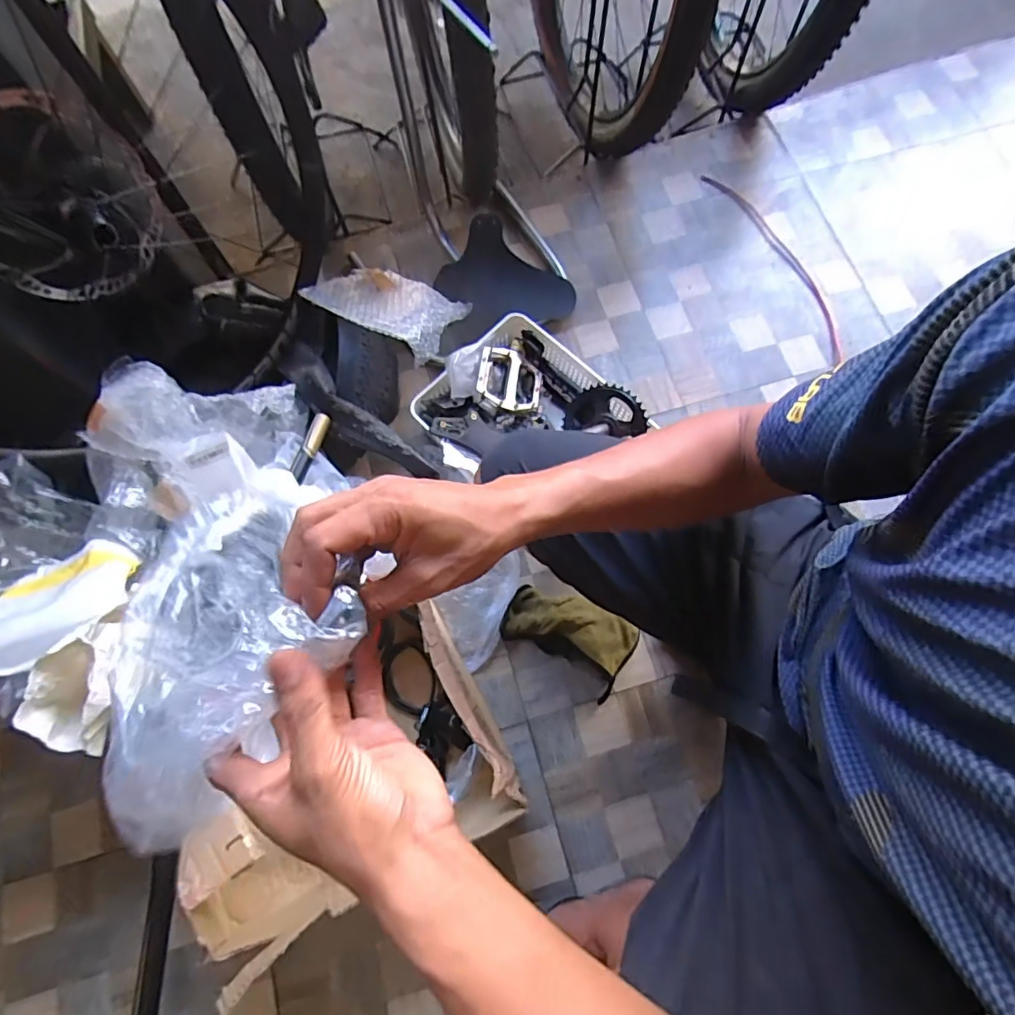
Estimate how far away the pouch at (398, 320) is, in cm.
86.4
